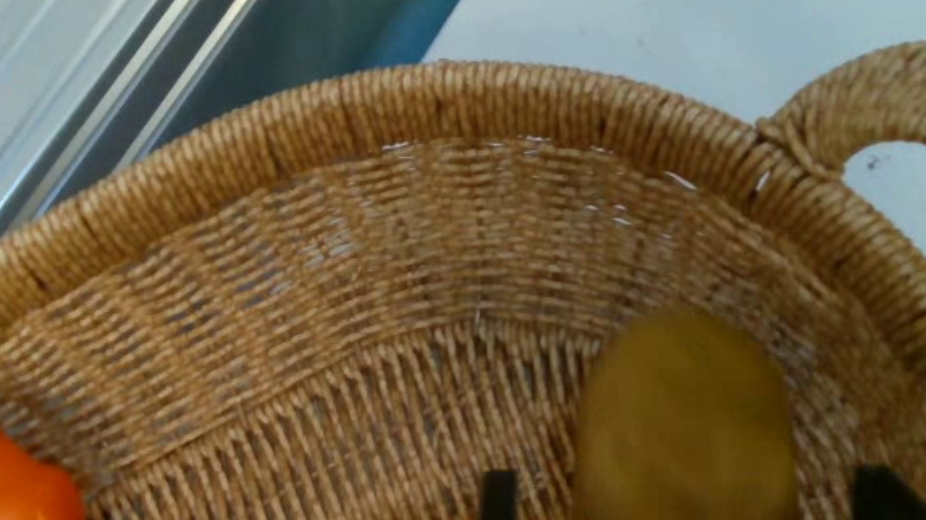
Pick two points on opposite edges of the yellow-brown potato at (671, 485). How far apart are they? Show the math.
Real span ≈ 5.8 cm
Edge pixels: (572, 485), (797, 485)
Apparent span = 797 - 572 = 225 px
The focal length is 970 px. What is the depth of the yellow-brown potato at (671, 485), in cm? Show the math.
Depth = focal length · real span / apparent span = 970 · 5.8 / 225 = 25.0 cm
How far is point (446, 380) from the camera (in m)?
0.292
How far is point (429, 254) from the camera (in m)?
0.289
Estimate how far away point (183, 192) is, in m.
0.255
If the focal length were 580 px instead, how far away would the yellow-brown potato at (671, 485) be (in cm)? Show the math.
Depth = focal length · real span / apparent span = 580 · 5.8 / 225 = 15.0 cm
